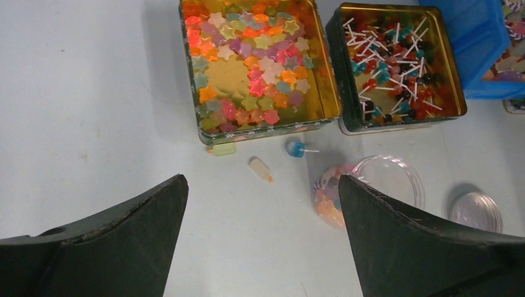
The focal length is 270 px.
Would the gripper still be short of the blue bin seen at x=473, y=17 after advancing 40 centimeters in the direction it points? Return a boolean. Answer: false
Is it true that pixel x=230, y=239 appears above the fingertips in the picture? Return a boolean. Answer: false
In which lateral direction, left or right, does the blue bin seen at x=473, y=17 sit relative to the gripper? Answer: right
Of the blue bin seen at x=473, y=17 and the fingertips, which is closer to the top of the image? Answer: the blue bin seen at x=473, y=17
